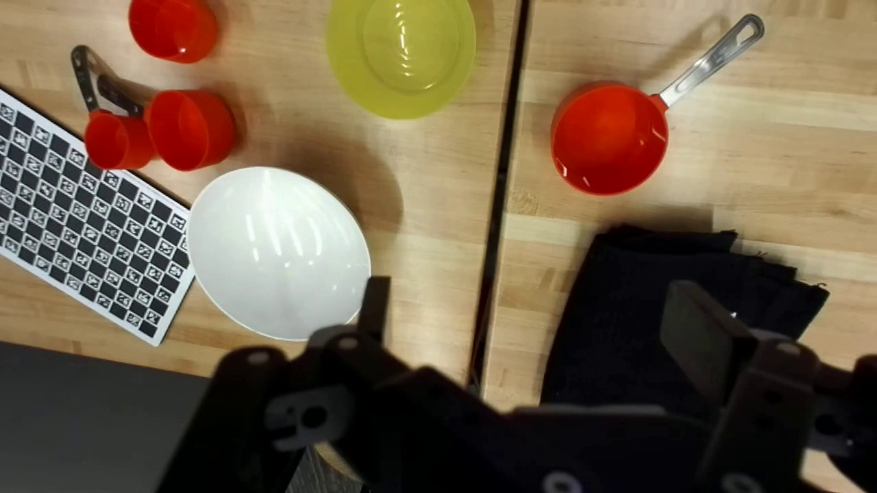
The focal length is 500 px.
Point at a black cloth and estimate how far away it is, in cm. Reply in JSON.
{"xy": [610, 367], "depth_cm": 49.5}
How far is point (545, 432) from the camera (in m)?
0.09
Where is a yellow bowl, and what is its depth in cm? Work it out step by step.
Position in the image: (400, 42)
Edges: (329, 59), (473, 59)
Span in the image = 473 − 329 = 144 px
True span ≈ 11.8 cm
Distance = focal length × true span / span in the image = 500 × 11.8 / 144 = 41.0 cm
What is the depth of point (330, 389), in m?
0.11
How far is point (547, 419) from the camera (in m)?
0.09
